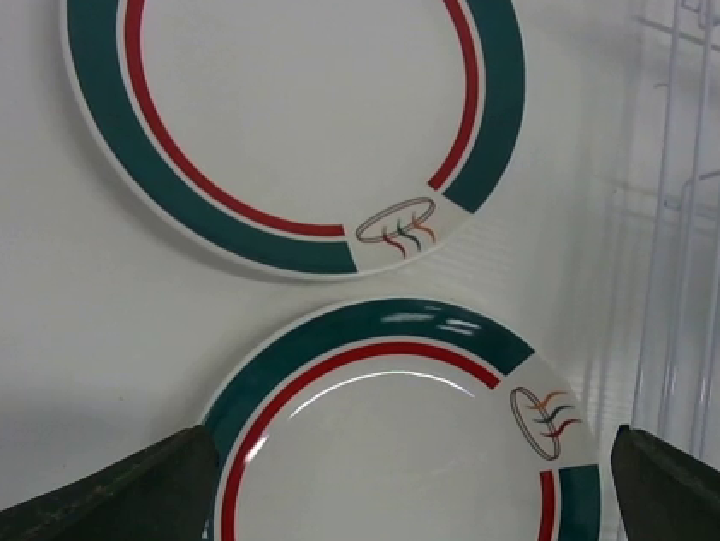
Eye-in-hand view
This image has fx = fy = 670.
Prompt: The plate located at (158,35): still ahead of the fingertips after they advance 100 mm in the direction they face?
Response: Yes.

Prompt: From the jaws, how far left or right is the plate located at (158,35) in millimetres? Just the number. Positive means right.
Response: -111

